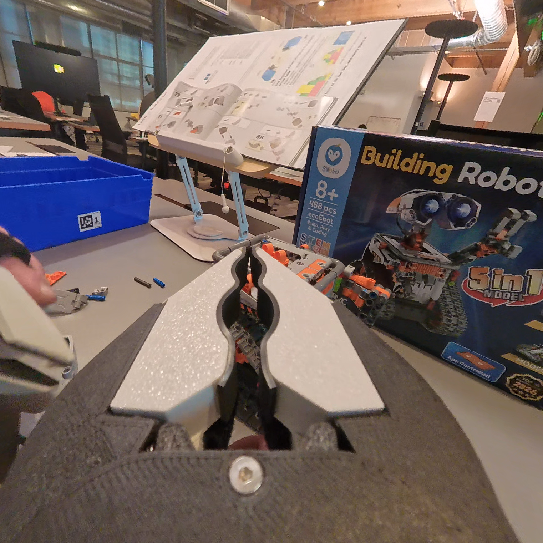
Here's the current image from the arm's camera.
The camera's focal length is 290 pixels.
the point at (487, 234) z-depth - 287mm.
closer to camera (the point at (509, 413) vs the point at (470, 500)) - The point at (470, 500).
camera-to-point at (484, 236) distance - 289mm.
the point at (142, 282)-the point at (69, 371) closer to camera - The point at (69, 371).
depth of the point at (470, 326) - 321mm.
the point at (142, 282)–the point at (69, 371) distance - 172mm.
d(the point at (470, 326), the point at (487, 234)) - 99mm.
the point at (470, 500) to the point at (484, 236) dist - 297mm.
